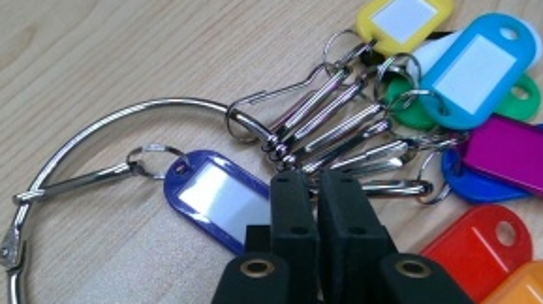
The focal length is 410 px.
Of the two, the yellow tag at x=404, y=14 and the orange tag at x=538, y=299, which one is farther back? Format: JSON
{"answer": "yellow tag"}
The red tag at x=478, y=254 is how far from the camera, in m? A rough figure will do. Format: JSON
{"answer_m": 0.10}
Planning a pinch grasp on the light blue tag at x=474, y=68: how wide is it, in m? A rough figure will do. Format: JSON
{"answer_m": 0.02}
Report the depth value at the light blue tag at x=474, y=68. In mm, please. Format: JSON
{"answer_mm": 122}
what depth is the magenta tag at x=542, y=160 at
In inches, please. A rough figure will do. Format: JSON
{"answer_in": 4}
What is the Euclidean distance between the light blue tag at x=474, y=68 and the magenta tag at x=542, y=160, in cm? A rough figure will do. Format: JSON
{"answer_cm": 3}
